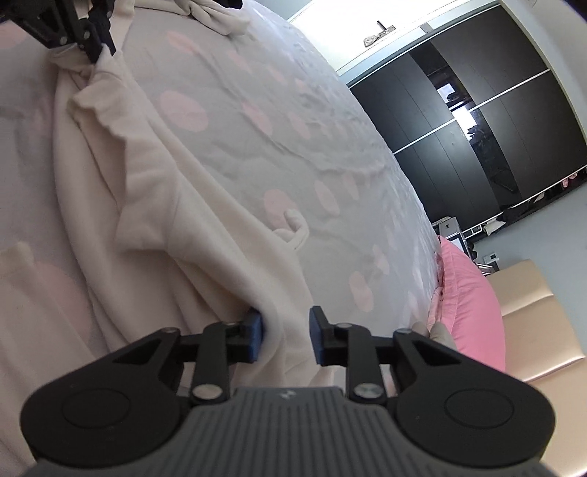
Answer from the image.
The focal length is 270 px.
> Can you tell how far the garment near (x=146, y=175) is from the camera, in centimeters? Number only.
14.2
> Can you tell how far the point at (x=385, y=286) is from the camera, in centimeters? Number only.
53.6
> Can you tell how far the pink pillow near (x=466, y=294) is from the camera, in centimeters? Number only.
79.0
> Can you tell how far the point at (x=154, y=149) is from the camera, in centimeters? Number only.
15.0
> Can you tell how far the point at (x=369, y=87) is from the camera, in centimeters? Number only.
205.0
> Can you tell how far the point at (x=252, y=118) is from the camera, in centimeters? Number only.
40.2
